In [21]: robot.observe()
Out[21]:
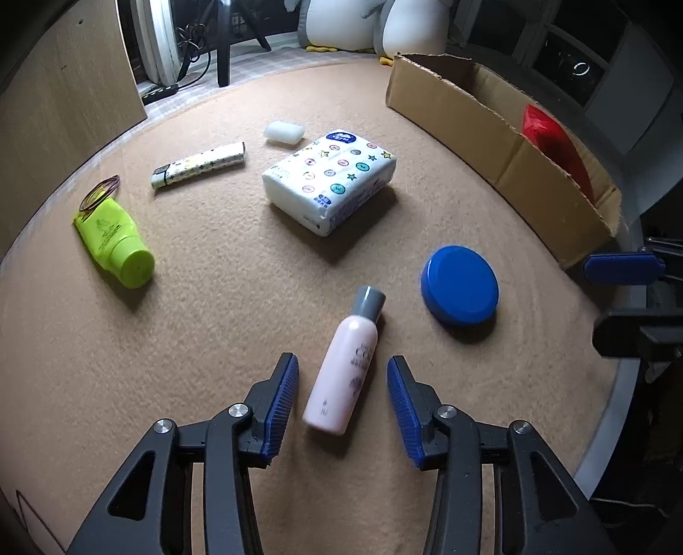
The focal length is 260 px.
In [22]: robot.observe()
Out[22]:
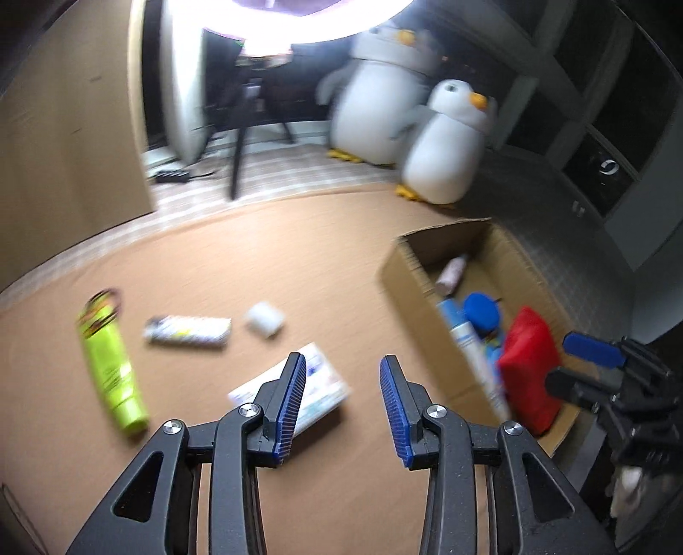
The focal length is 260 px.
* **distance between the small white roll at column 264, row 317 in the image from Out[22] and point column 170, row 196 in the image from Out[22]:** 0.249 m.
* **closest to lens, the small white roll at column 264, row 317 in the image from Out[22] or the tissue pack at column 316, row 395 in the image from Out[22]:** The tissue pack.
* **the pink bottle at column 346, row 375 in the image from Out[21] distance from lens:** 0.109 m.
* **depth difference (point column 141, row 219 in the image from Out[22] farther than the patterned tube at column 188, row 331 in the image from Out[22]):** 0.067 m.
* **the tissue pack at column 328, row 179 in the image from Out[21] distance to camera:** 0.139 m.
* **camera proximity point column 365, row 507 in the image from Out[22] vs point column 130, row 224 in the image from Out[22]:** Point column 365, row 507 in the image from Out[22].
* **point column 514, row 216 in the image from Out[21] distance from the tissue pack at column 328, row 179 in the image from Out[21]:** 0.163 m.
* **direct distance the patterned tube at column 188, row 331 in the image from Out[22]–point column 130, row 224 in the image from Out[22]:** 0.202 m.
